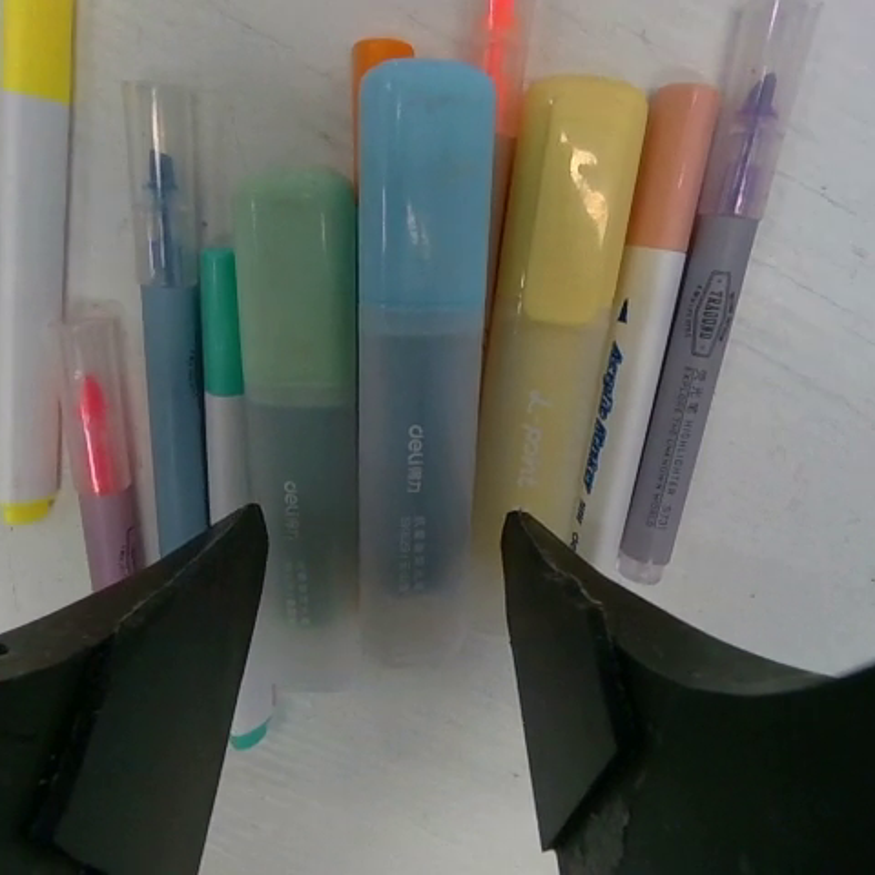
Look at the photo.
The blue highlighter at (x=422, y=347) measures 23 mm across.
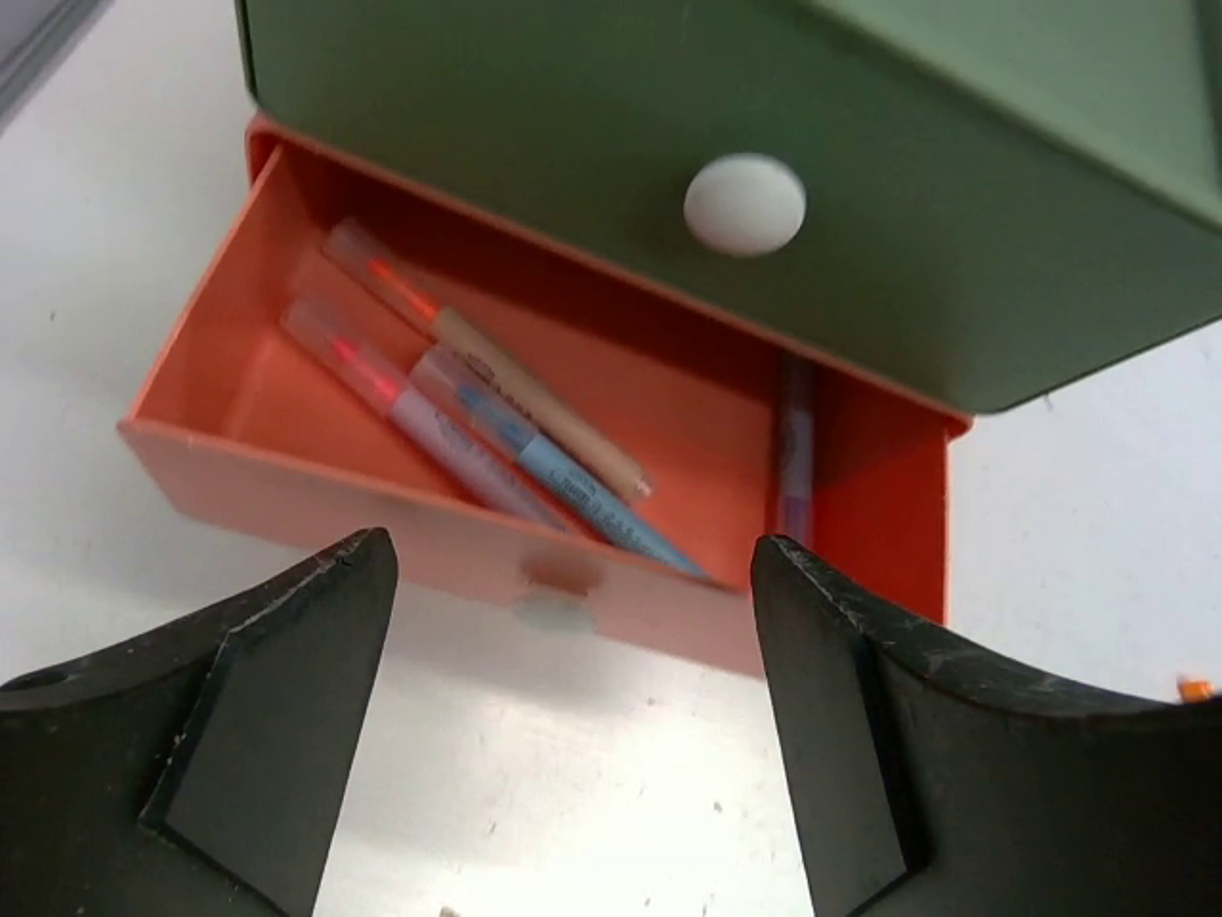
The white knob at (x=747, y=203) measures 21 mm across.
